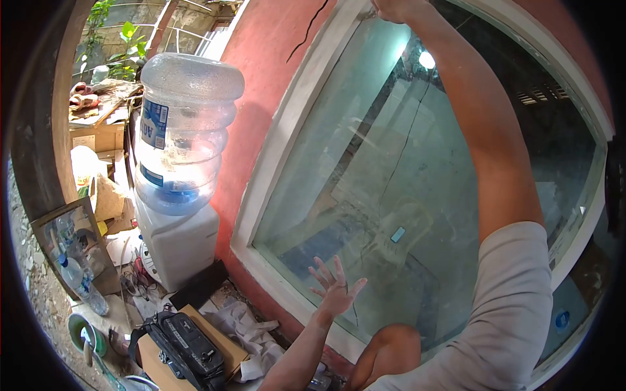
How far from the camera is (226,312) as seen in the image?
23.13 inches

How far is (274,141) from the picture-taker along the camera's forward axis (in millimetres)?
511

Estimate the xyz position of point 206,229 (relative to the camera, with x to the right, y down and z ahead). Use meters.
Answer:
(-0.329, 0.129, 0.537)

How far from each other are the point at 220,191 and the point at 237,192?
0.118 m

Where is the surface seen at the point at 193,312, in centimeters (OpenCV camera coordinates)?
(-38.7, 40.0, 45.8)

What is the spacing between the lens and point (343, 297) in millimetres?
443

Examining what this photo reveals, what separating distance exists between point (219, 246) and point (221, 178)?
302 millimetres

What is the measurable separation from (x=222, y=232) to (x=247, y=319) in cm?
34.5

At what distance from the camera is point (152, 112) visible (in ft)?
0.895

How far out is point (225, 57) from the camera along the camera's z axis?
538 millimetres

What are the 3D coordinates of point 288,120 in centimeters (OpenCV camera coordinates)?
(-6.6, -16.4, 47.7)

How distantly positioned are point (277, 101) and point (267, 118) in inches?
2.14

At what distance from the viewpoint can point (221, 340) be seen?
0.420 m

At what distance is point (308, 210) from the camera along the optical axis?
5.990 ft

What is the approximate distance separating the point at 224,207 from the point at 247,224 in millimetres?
111

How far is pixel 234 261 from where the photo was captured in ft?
2.269

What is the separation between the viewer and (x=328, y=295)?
1.553 feet
